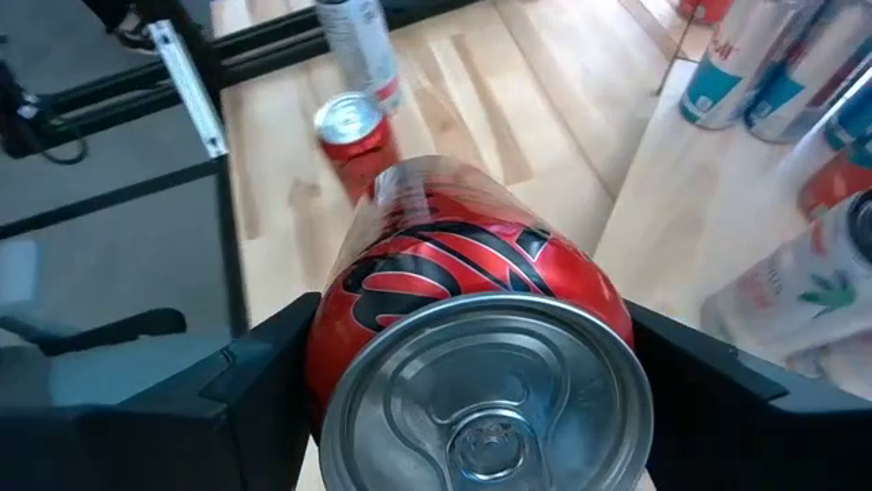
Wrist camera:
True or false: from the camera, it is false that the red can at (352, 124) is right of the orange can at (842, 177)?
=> true
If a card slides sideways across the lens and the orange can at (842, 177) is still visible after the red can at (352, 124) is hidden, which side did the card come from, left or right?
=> left
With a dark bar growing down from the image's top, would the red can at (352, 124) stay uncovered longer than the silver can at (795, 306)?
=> no
